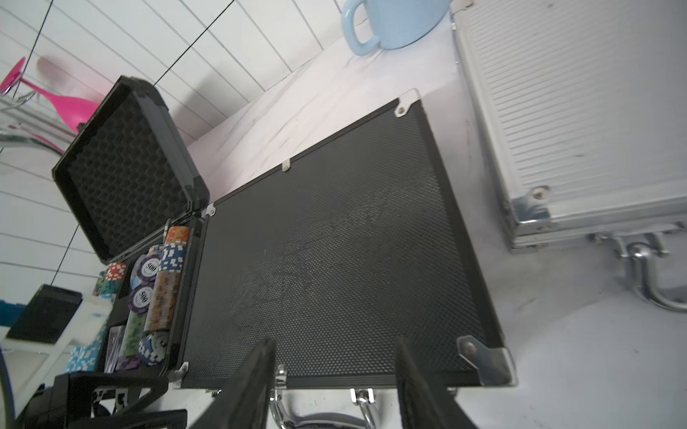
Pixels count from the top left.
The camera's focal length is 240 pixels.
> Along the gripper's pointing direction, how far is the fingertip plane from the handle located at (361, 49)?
33.0 centimeters
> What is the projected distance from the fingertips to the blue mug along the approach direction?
30.5 centimeters
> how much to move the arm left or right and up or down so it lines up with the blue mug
7.9 centimeters right / 15.5 centimeters up
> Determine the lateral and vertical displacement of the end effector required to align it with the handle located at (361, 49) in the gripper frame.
3.2 centimeters right / 12.9 centimeters up
